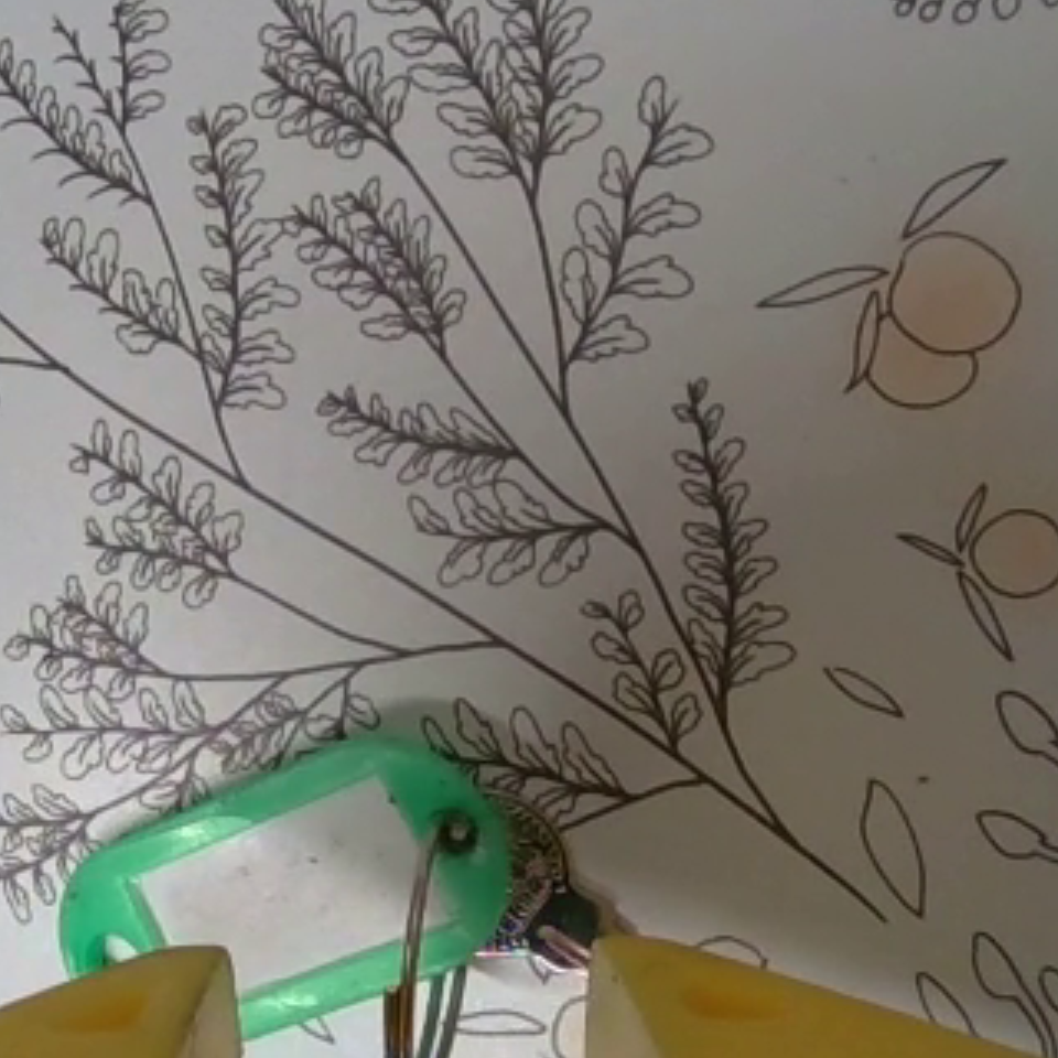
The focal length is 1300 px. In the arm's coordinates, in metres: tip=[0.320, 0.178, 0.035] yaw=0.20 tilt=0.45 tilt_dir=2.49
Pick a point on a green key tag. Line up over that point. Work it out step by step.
Green key tag: pixel (325, 881)
Going straight down, the gripper lands at: (482, 887)
Gap right in the image: about -0.016 m
Gap up in the image: about -0.002 m
Image right, in the arm's axes = (cos(yaw), sin(yaw)) = (cos(0.20), sin(0.20)) = (0.980, 0.199)
Image up, in the arm's axes = (-sin(yaw), cos(yaw)) = (-0.199, 0.980)
Move = gap right * image right + gap up * image up = -0.016 * (0.980, 0.199) + (-0.002) * (-0.199, 0.980) = (-0.015, -0.005) m
Target = tip + move = (0.320, 0.178) + (-0.015, -0.005) = (0.305, 0.173) m
Length of the move = sqrt((-0.015)^2 + (-0.005)^2) = 0.016 m
Lined up before moving (within 0.02 m)? 0.016 < 0.02, so yes
